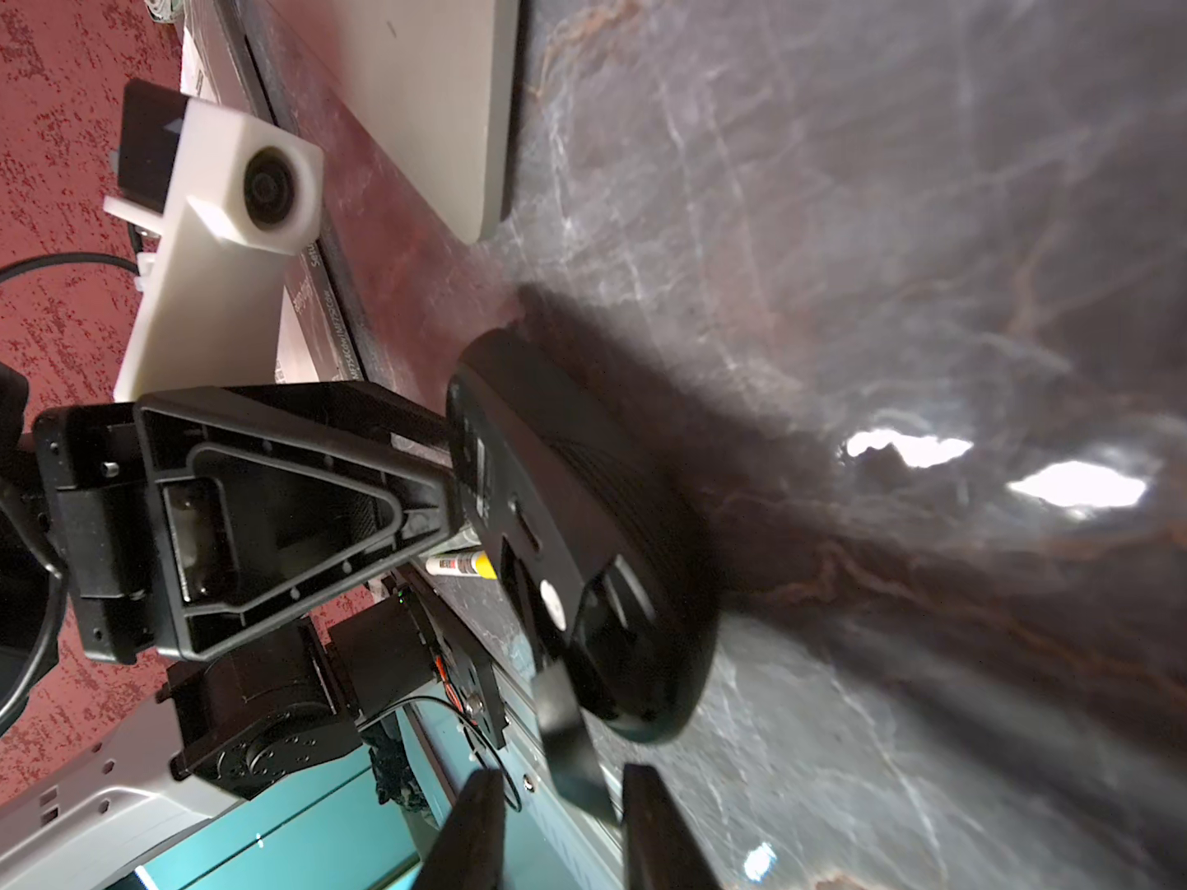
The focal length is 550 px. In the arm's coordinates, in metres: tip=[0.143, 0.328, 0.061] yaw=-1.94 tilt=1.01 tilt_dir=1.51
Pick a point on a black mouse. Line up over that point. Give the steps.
Black mouse: at (587, 528)
Going straight down, the gripper lands at: (669, 716)
Offset right in the image ≈ -0.022 m
Offset up in the image ≈ 0.030 m
Image right, in the arm's axes = (cos(yaw), sin(yaw)) = (cos(-1.94), sin(-1.94)) = (-0.361, -0.933)
Image up, in the arm's axes = (-sin(yaw), cos(yaw)) = (0.933, -0.361)
Move = offset right · image right + offset up · image up = -0.022 · (-0.361, -0.933) + 0.030 · (0.933, -0.361) = (0.036, 0.010) m
Goal = tip + move = (0.143, 0.328) + (0.036, 0.010) = (0.179, 0.338) m
Distance to move = √(0.036² + 0.010²) = 0.037 m
Lined up already (within 0.02 m)? 0.037 ≥ 0.02, so no
